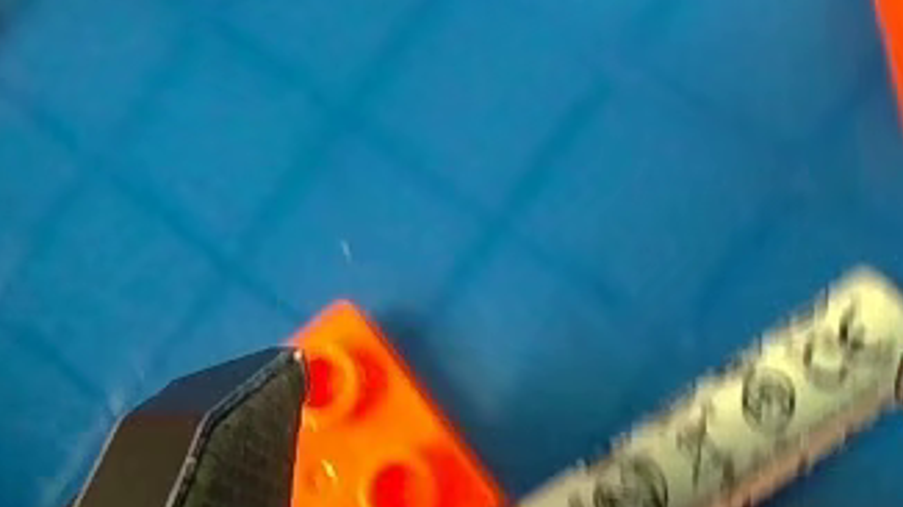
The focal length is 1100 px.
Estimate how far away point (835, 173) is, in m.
0.129
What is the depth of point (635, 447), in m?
0.118
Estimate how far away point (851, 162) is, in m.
0.129
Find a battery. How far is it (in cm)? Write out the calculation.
Pixel: (771, 411)
Opposite edges: (688, 387), (764, 497)
Span in pixels = sqrt((764 - 688)^2 + (497 - 387)^2) = 134 px
Physical span ≈ 1.4 cm
Depth = focal length * physical span / span in pixels = 1100 * 1.4 / 134 = 11.5 cm
